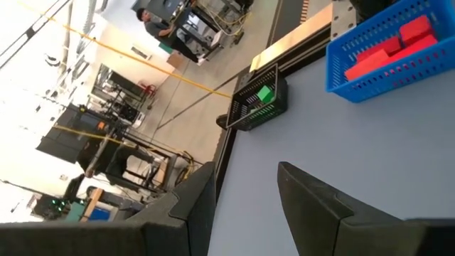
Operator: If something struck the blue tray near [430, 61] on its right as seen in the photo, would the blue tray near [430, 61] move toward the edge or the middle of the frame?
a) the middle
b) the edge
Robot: a) the middle
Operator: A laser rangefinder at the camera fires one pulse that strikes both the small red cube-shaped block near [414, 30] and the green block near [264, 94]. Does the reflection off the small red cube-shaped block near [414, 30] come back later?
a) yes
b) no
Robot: b) no
